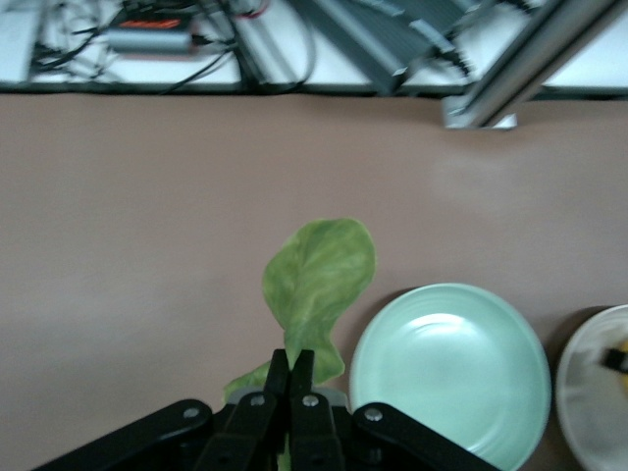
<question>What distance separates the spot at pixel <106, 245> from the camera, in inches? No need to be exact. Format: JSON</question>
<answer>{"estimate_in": 16}</answer>
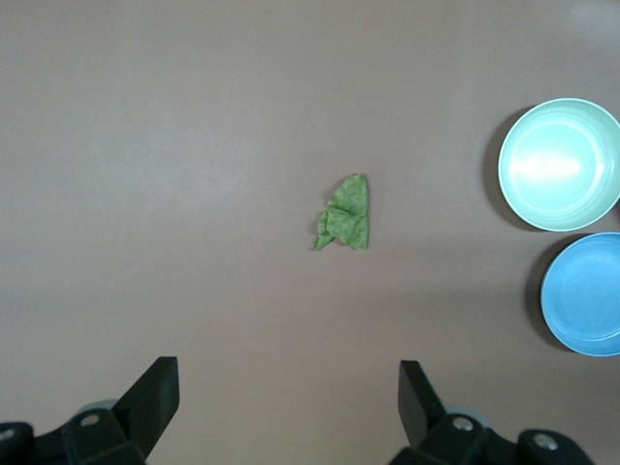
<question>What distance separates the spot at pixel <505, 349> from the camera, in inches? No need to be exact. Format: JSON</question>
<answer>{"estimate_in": 24}</answer>
